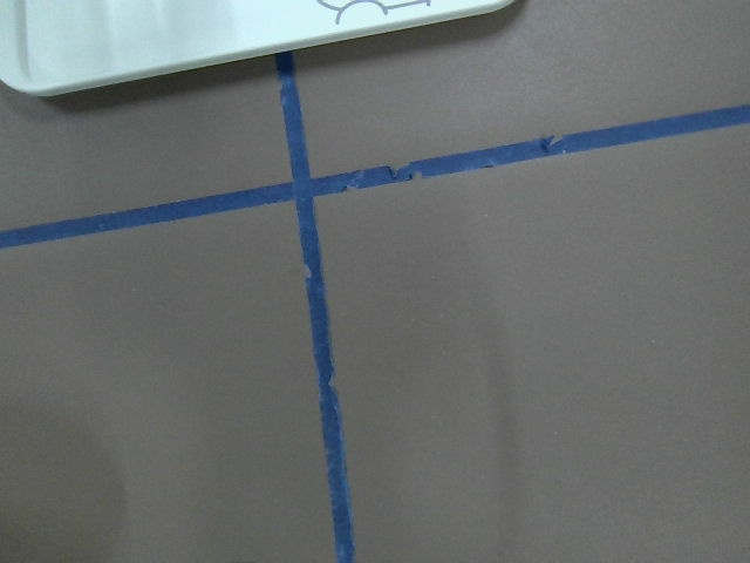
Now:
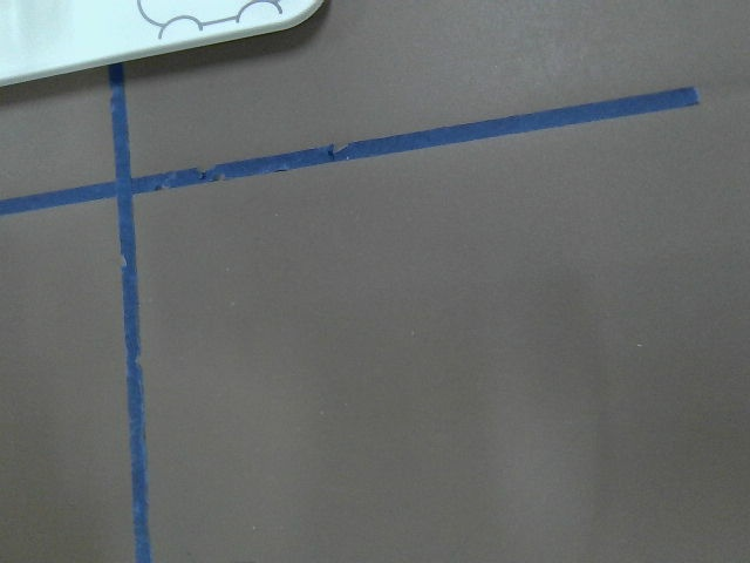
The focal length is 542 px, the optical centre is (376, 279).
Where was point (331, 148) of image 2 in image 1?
[543, 141]
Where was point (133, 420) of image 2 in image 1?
[330, 451]
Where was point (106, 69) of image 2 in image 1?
[272, 59]
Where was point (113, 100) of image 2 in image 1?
[283, 92]
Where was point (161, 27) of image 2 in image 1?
[337, 11]
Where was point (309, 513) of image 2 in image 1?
[548, 546]
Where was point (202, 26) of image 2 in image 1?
[386, 10]
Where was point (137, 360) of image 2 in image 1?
[332, 382]
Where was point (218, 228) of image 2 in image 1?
[418, 231]
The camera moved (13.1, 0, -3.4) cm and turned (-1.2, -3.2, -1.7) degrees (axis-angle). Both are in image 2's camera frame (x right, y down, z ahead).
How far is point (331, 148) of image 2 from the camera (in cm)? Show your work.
In image 1: (543, 141)
Lens distortion: small
Without the rotation = (543, 141) rotated by (1.2, 3.2, 1.7) degrees = (582, 132)
Disparity in x = 582 - 331 = 251 px
Pixels from centre = 582 - 376 = 206 px
Depth = (focal length * move right - pixels from centre * move ahead) / disparity = (542 * 13.1 - 206 * (-3.4)) / 251 = (7100.2 - (-700.4)) / 251 = 7800.6 / 251 = 31.1 cm
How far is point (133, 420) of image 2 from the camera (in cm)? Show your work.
In image 1: (330, 451)
Lens distortion: small
Without the rotation = (330, 451) rotated by (1.2, 3.2, 1.7) degrees = (356, 437)
Disparity in x = 356 - 133 = 223 px
Pixels from centre = 356 - 376 = -20 px
Depth = (focal length * move right - pixels from centre * move ahead) / disparity = (542 * 13.1 - (-20) * (-3.4)) / 223 = (7100.2 - 68) / 223 = 7032.2 / 223 = 31.5 cm
